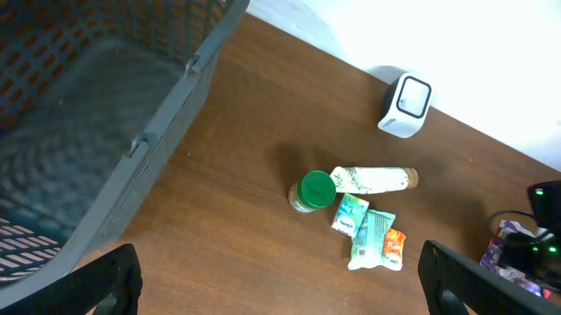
Q: how far are the fingertips from the jar at pixel <312, 191>?
411 mm.

